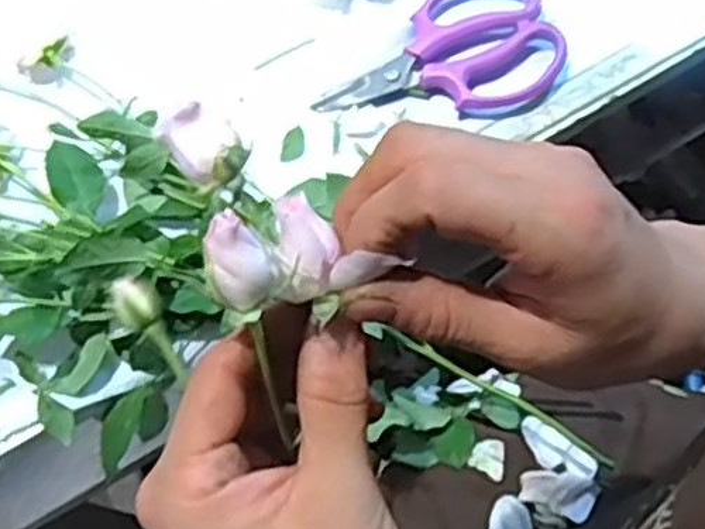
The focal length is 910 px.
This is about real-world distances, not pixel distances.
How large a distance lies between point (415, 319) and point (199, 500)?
0.246 feet

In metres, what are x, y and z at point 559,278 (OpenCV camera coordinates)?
(0.054, 0.004, 0.238)

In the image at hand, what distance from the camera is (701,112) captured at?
0.741 m

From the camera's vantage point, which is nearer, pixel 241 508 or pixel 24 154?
pixel 241 508

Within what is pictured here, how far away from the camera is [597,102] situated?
1.832 feet

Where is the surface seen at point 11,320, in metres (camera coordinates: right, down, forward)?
(-0.184, 0.030, 0.492)

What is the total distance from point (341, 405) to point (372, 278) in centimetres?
3.6

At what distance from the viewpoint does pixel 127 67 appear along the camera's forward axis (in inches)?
24.06

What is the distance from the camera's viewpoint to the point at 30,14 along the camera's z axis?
0.594 m

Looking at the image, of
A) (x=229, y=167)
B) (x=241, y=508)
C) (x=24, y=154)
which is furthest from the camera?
(x=24, y=154)

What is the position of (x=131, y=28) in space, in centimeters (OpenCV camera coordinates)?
(-14.9, -15.9, 60.5)

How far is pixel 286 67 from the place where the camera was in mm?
557

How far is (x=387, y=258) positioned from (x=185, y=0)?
1.374 ft

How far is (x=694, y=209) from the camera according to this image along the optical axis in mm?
1297

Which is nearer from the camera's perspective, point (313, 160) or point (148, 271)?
point (148, 271)

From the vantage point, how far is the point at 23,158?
539 mm

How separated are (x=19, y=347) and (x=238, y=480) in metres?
0.267

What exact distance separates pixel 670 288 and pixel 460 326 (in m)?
0.061

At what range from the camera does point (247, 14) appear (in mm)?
597

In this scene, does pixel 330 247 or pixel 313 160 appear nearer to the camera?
pixel 330 247

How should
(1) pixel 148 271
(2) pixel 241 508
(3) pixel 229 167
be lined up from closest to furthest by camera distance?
(2) pixel 241 508 < (3) pixel 229 167 < (1) pixel 148 271

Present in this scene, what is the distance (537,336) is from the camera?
0.841 feet

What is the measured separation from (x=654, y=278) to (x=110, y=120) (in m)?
0.346
